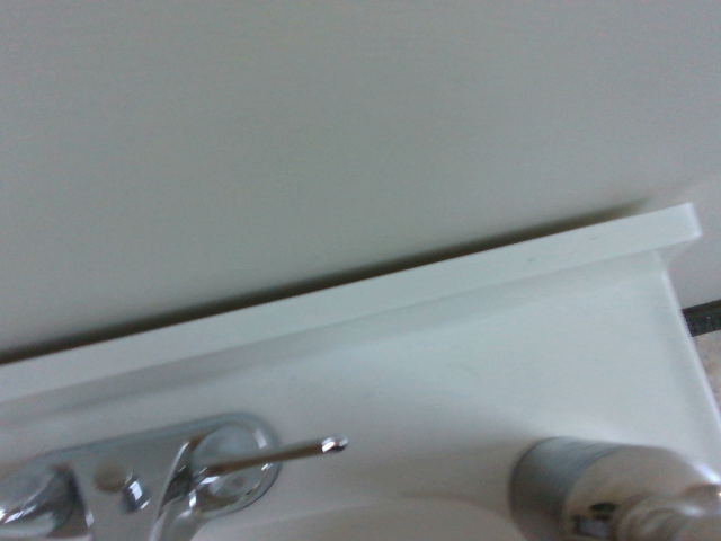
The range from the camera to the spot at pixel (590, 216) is 36.0 cm.
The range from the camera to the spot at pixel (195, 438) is 37.1 cm.
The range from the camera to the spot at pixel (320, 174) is 25.5 cm.
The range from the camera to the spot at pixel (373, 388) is 38.8 cm.
